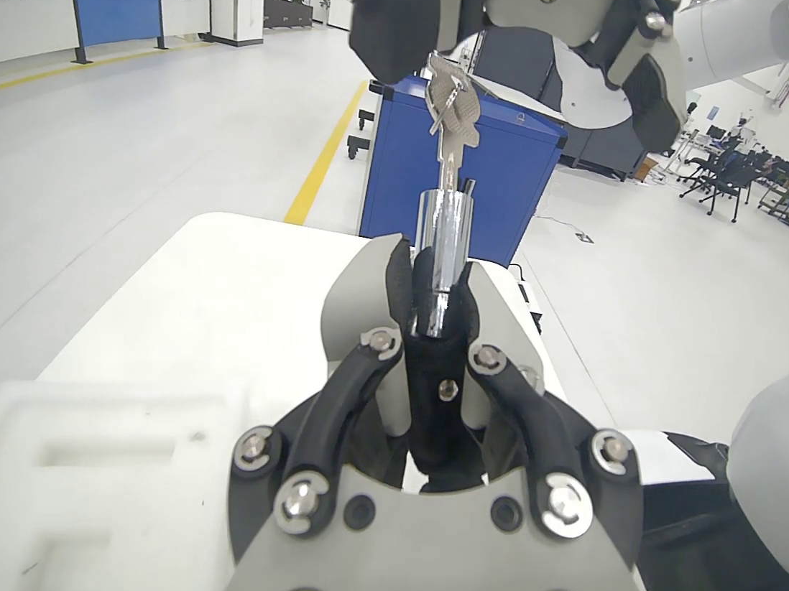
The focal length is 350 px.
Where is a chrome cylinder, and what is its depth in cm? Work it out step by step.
Location: (445, 213)
Edges: (431, 336), (448, 190)
Apparent size = sqrt((448 - 431)**2 + (336 - 190)**2) = 147 px
Actual size ~ 5.0 cm
Depth = focal length * actual size / apparent size = 350 * 5.0 / 147 = 11.9 cm
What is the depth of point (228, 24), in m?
4.688
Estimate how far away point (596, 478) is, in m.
0.066
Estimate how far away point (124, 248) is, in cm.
128.4
